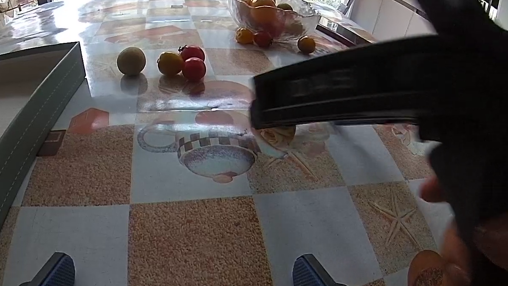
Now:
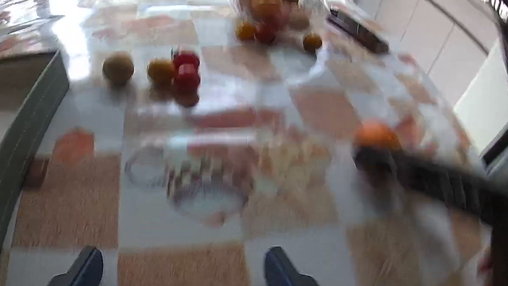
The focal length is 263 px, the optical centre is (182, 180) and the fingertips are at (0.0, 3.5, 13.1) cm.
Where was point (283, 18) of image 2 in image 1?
[280, 24]
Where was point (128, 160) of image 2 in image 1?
[140, 131]
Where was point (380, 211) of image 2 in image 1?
[382, 175]
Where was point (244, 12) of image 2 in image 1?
[244, 22]
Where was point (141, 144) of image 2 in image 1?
[153, 119]
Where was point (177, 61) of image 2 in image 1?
[184, 55]
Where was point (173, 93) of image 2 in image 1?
[181, 82]
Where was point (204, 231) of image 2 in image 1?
[214, 186]
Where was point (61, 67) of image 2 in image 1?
[79, 57]
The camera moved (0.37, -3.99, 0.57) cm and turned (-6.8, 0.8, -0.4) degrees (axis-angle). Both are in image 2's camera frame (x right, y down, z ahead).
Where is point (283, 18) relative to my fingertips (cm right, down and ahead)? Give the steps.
In image 1: (280, 24)
Lens distortion: too large to triangulate
Estimated depth ≈ 22.1 cm
Right of the camera ≈ 10.6 cm
Down from the camera ≈ -17.0 cm
Offset = (right, down, depth) - fingertips = (10.6, -17.0, 22.1) - (0.0, 3.5, 13.1) = (10.6, -20.5, 9.0) cm
Would the fingertips close on that exact spot? no
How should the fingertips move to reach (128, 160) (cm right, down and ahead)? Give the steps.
In image 1: (140, 131)
Lens distortion: small
With the camera's turn undone = (140, 131) rotated by (6.8, -0.8, 0.4) degrees = (135, 97)
Shift in y = 97 - 160 = -63 px
Pixels from centre = 97 - 180 = -83 px
Depth = (focal length * move down - pixels from centre * move ahead) / shift = (263 * (-3.99) - (-83) * 0.57) / (-63) = (-1049.37 - (-47.31)) / (-63) = -1002.06 / (-63) = 15.9 cm
Right of the camera = (x - centre x) * depth / focal length = (128 - 182) * 15.9 / 263 = -3.3 cm
Down from the camera = (y - centre y) * depth / focal length = (160 - 180) * 15.9 / 263 = -1.2 cm
Offset = (right, down, depth) - fingertips = (-3.3, -1.2, 15.9) - (0.0, 3.5, 13.1) = (-3.3, -4.7, 2.8) cm
Would the fingertips close on that exact spot? no
